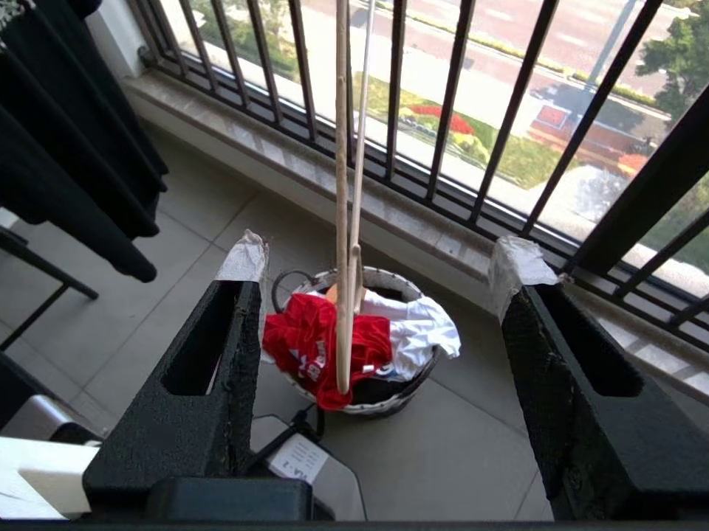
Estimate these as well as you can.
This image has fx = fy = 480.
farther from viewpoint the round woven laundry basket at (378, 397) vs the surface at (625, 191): the round woven laundry basket at (378, 397)
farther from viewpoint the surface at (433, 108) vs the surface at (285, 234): the surface at (285, 234)
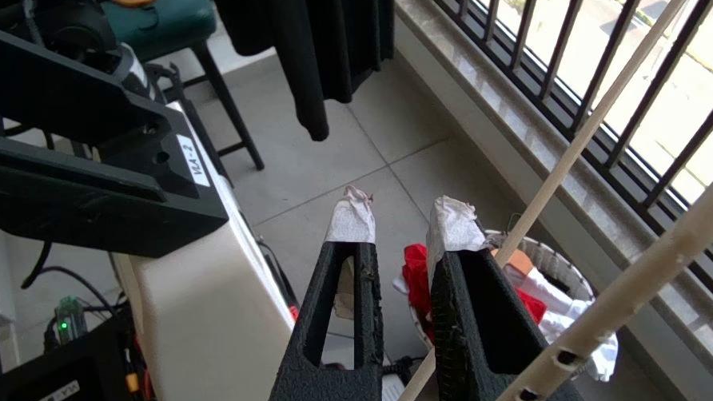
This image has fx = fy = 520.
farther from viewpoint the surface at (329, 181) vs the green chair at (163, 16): the surface at (329, 181)
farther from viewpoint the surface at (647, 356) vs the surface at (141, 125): the surface at (647, 356)
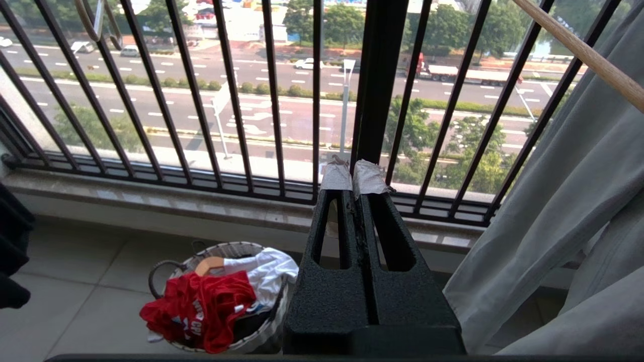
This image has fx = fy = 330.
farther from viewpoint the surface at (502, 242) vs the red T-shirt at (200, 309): the red T-shirt at (200, 309)
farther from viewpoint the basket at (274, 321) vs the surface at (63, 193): the surface at (63, 193)
